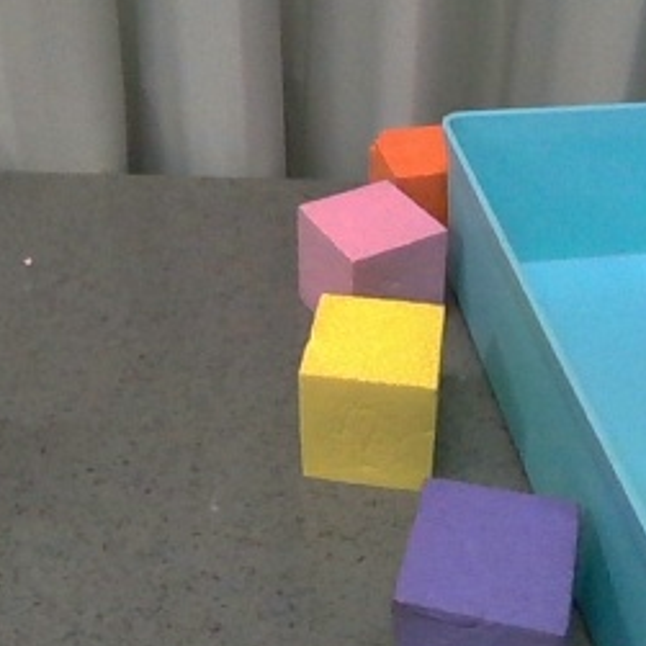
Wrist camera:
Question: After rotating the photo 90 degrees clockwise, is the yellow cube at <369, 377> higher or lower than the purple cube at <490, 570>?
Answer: higher

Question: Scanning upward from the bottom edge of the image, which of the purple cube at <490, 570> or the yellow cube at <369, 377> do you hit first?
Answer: the purple cube

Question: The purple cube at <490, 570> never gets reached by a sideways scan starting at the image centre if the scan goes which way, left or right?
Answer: left

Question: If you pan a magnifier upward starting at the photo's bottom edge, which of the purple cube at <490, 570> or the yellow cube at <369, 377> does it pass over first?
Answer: the purple cube

